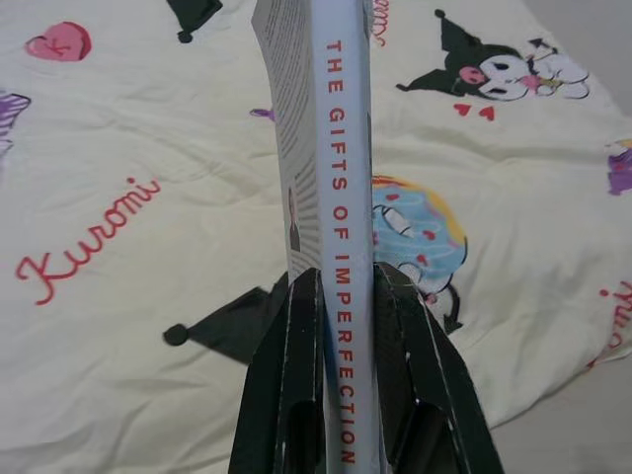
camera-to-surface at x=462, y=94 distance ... 54.0 centimeters
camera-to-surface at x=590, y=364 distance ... 39.0 centimeters
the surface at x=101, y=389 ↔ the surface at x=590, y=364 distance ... 42.2 centimeters
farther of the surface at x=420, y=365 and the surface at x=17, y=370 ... the surface at x=17, y=370
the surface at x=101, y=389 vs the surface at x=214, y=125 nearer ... the surface at x=101, y=389
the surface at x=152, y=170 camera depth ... 39.8 centimeters
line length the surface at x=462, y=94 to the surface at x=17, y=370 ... 55.2 centimeters
